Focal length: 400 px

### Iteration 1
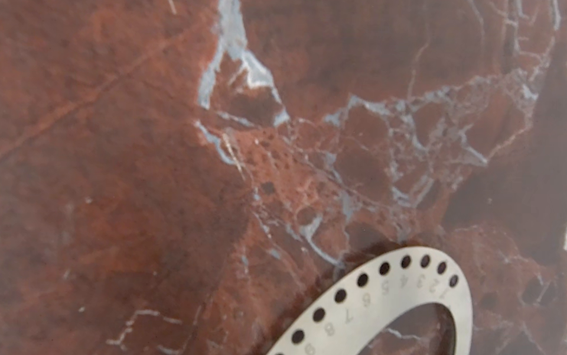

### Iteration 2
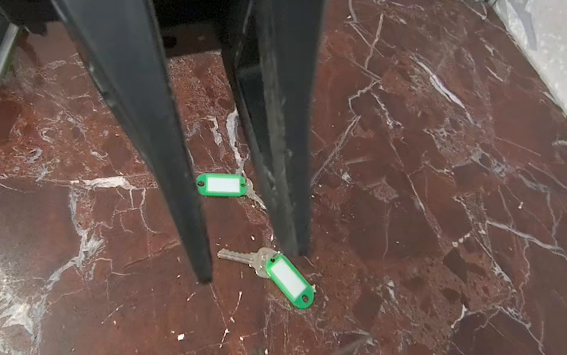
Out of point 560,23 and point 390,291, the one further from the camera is point 560,23.
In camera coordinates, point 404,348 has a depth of 33.4 cm.
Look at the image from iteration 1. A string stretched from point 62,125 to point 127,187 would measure 1.8 cm.
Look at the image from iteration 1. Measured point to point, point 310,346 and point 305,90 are 6.8 cm apart.
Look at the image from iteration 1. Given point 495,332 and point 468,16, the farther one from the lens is point 495,332.
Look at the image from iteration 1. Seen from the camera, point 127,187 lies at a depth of 8.6 cm.
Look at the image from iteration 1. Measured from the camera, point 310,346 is 11.6 cm away.
